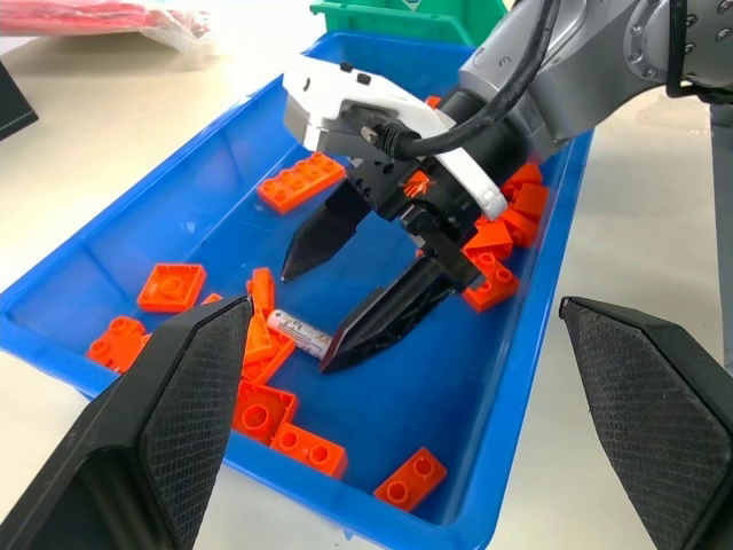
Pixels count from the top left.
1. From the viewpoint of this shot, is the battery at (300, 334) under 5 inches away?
no
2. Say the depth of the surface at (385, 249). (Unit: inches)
around 11 inches
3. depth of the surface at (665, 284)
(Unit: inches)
around 10 inches
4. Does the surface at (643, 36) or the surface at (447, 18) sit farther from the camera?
the surface at (447, 18)
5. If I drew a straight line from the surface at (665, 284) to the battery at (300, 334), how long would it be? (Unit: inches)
around 8 inches
